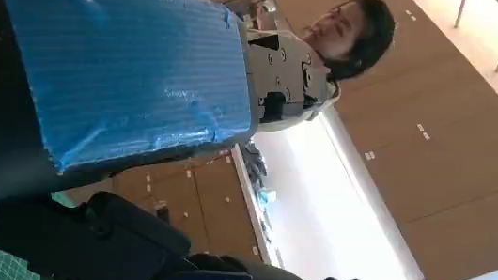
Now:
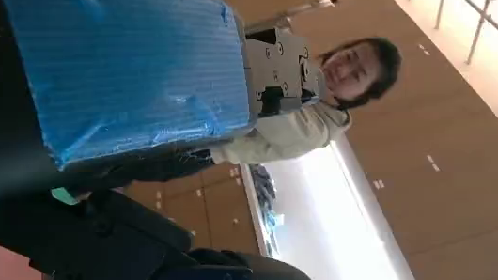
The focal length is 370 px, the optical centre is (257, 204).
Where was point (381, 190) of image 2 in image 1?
[372, 161]
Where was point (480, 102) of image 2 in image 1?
[469, 67]
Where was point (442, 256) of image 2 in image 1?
[435, 224]
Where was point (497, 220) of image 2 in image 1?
[489, 185]
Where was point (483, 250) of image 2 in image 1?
[475, 216]
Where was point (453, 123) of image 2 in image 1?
[442, 90]
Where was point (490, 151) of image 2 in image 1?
[480, 117]
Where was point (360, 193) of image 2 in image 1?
[351, 165]
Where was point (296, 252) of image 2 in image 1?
[290, 228]
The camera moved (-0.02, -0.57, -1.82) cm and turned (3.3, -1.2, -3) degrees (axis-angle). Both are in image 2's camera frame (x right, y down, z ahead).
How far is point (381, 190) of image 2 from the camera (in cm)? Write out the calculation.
Same point in image 1: (372, 161)
Lens distortion: small
Without the rotation = (372, 161) rotated by (-3.3, 1.2, 3) degrees = (382, 189)
Disparity in x = 382 - 381 = 1 px, too small to triangulate
Estimated depth ≈ 202.1 cm
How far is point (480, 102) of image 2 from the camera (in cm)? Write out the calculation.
Same point in image 1: (469, 67)
Lens distortion: small
Without the rotation = (469, 67) rotated by (-3.3, 1.2, 3) degrees = (482, 101)
Disparity in x = 482 - 480 = 2 px, too small to triangulate
Estimated depth ≈ 216.3 cm
